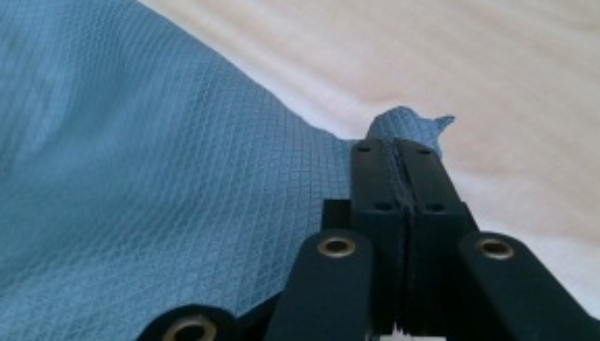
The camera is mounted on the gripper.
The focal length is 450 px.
proximity winner point x=501, y=267 vs point x=223, y=109 ... Point x=501, y=267
farther one between the cloth at x=69, y=171 and point x=551, y=55 ... Point x=551, y=55
viewer distance to point x=515, y=84 ... 7.3 in
dist the cloth at x=69, y=171 to point x=258, y=181 ... 2.7 in
point x=11, y=223 depth ... 5.6 in
point x=443, y=202 distance from lens ... 3.1 in
depth reading for point x=258, y=181 ... 5.6 in
point x=223, y=109 distance from point x=551, y=55 ... 5.8 in
